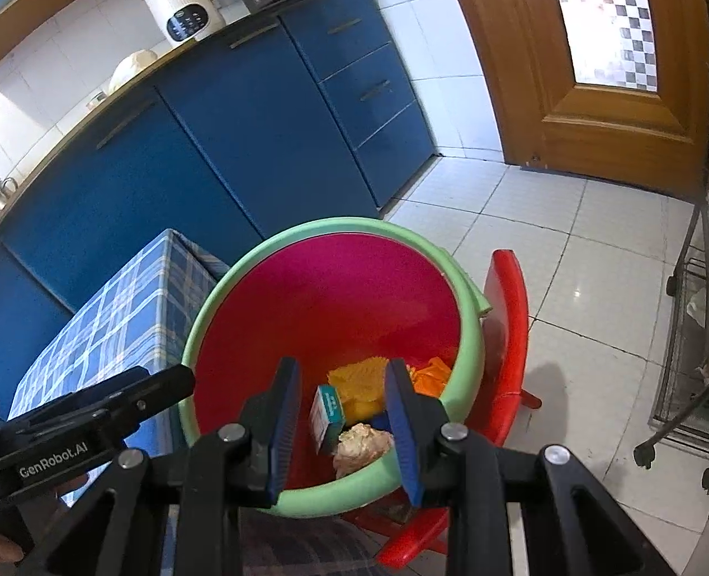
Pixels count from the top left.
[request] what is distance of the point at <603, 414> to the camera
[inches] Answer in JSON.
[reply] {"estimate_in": 20.3}
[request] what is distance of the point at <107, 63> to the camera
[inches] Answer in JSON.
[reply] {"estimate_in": 29.3}
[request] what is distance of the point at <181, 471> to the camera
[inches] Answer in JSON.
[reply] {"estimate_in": 2.6}
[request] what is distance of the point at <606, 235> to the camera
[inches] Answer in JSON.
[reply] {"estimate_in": 29.4}
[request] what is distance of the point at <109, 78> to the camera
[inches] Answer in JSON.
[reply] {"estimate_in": 30.6}
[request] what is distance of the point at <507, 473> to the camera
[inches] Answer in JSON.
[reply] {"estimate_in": 2.7}
